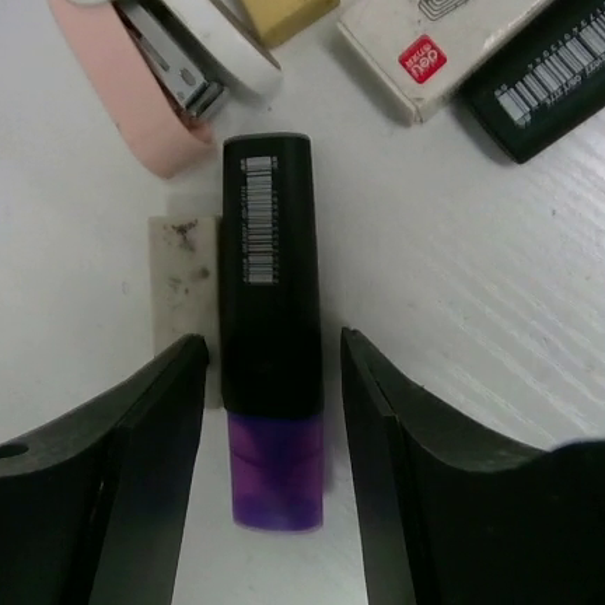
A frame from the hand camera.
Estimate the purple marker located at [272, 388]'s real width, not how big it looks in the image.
roughly 2.6 centimetres
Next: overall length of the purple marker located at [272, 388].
About 10.3 centimetres, I think.
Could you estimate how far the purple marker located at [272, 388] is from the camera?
About 14.1 centimetres.
